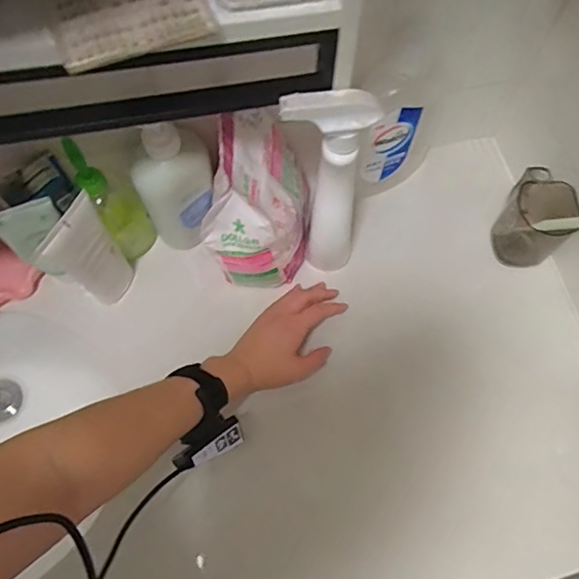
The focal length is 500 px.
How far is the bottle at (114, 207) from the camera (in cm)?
58.3
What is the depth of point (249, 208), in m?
0.52
